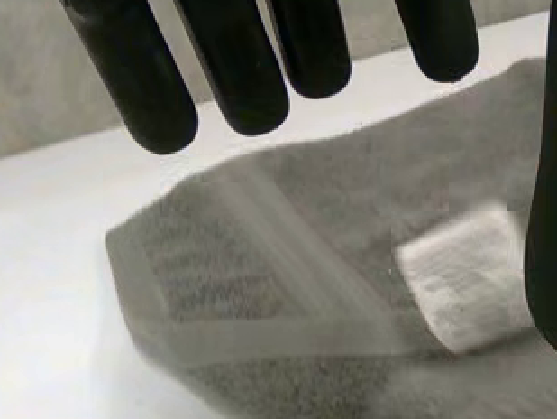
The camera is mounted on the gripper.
point (x=27, y=120) depth (from camera): 707 millimeters
how much farther point (x=224, y=244) is than point (x=65, y=403): 63 millimeters
viewer distance to point (x=527, y=33): 663 millimeters
point (x=62, y=163) observed depth: 660 millimeters
point (x=377, y=9) depth value: 699 millimeters
point (x=502, y=185) depth estimate: 373 millimeters
